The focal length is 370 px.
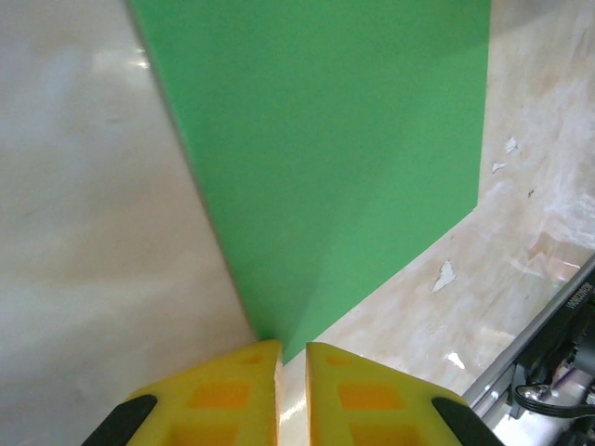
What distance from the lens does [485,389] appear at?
22.7 centimetres

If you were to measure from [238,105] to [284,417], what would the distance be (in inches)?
3.45

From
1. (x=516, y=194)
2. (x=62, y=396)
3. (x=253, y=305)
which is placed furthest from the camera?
(x=516, y=194)

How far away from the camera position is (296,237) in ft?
0.282

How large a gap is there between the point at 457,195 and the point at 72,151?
117 mm

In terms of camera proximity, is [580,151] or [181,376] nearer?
[181,376]

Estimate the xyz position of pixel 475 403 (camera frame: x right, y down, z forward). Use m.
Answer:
(0.112, 0.108, 0.220)

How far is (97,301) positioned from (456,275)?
132 mm

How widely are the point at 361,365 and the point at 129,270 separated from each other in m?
0.050

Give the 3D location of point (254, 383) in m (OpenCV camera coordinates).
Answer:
(-0.007, 0.030, 0.070)

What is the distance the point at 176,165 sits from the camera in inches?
2.48

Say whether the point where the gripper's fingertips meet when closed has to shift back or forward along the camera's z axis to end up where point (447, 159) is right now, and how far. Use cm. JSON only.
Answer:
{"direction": "forward", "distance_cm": 2.2}

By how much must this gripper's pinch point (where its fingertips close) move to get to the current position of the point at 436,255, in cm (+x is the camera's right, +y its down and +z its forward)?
(5.2, -2.3, 3.8)

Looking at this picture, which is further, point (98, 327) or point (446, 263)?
point (446, 263)

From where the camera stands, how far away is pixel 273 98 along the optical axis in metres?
0.070

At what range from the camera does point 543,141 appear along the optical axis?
160mm

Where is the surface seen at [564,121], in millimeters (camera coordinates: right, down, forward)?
(127, -49, 167)

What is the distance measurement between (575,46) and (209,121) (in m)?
0.165

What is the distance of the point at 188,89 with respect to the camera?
6.0 cm

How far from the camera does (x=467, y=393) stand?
0.690 ft

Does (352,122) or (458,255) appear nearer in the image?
(352,122)

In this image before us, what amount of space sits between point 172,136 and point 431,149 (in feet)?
0.256

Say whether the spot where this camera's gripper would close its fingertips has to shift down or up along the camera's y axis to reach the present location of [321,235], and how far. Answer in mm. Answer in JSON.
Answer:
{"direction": "up", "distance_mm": 32}

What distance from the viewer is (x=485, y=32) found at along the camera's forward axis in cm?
10.6

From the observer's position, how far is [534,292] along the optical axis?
228 mm

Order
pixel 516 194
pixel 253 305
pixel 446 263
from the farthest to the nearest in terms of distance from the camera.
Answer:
pixel 516 194 > pixel 446 263 > pixel 253 305

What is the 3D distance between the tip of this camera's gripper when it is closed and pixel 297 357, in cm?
0.8
